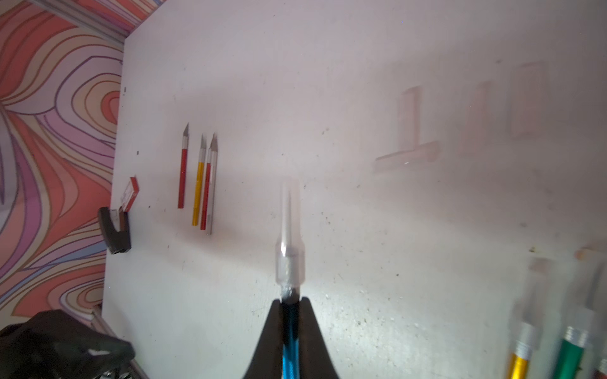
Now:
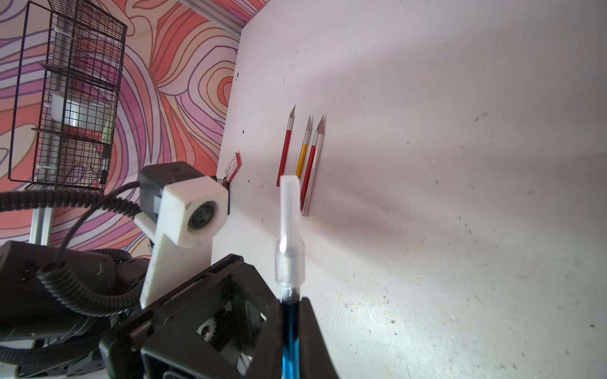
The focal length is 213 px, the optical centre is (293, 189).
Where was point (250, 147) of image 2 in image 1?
[146, 169]
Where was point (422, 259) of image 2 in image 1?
[303, 254]
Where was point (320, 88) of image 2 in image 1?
[209, 106]
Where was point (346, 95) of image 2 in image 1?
[233, 113]
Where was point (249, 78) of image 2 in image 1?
[138, 94]
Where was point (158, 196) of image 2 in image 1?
moved
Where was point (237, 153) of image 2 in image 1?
[133, 177]
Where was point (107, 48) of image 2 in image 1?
out of view
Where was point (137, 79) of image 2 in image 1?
out of view
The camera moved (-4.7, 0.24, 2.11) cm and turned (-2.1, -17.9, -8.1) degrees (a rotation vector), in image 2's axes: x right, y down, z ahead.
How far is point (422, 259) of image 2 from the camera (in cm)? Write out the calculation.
Same point in image 1: (303, 254)
Lens distortion: small
Without the rotation = (303, 254) rotated by (2.1, 17.9, 8.1) degrees = (363, 255)
Parallax in x = 363 - 422 = -59 px
Pixels from centre = 363 - 293 = 70 px
Depth = (focal length · move right - pixels from centre · move ahead) / parallax = (213 · (-4.7) - 70 · 2.11) / (-59) = (-1001.1 - 147.7) / (-59) = -1148.8 / (-59) = 19.5 cm
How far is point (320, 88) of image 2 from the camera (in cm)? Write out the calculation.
Same point in image 1: (209, 106)
Lens distortion: small, but non-square pixels can throw off triangulation
Depth by eye ≈ 33.5 cm
